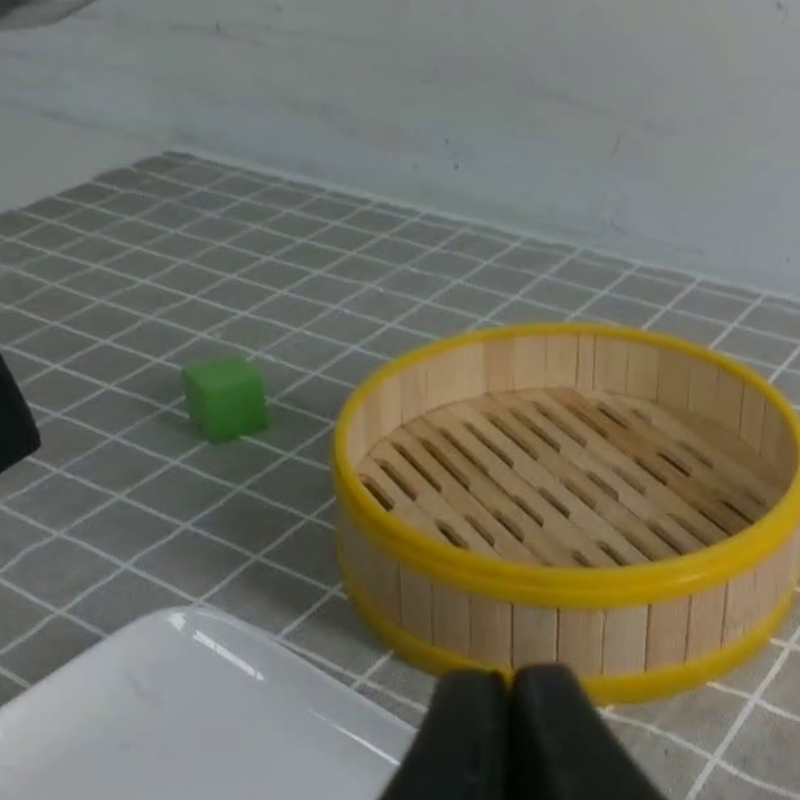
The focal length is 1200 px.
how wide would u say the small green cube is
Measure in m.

0.047m.

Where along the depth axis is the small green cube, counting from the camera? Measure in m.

0.669m.

